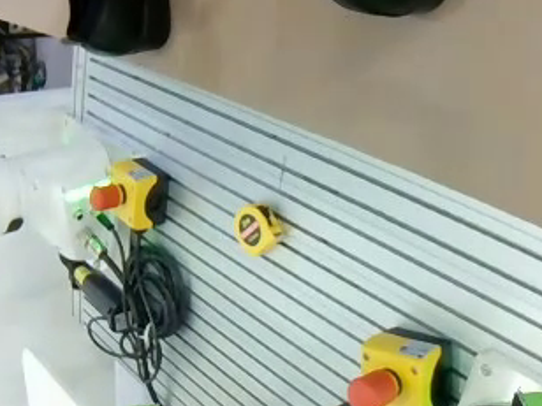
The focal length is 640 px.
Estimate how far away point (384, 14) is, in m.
0.373
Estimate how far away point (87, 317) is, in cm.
112.6
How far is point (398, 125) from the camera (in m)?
0.446
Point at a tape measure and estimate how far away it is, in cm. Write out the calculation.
Pixel: (256, 222)
Endpoints: (243, 207), (270, 248)
Size in pixels = √((270 - 243)² + (248 - 207)²) = 49 px
Real size ≈ 6.1 cm
Depth = focal length × real size / size in pixels = 640 × 6.1 / 49 = 79.7 cm
